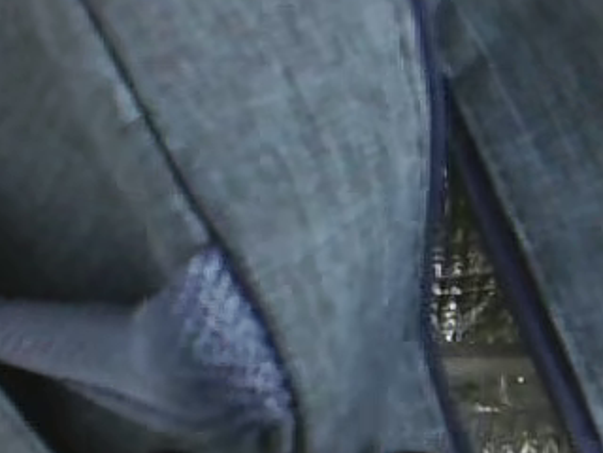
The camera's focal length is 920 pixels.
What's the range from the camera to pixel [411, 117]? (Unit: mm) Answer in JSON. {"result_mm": 109}
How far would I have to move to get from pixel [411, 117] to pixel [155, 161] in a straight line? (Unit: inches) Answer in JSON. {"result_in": 1.3}
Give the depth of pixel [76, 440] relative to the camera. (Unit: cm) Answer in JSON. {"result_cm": 13.4}
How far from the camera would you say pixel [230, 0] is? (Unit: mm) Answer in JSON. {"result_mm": 96}
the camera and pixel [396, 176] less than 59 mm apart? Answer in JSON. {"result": false}
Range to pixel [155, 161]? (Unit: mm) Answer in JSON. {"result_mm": 92}
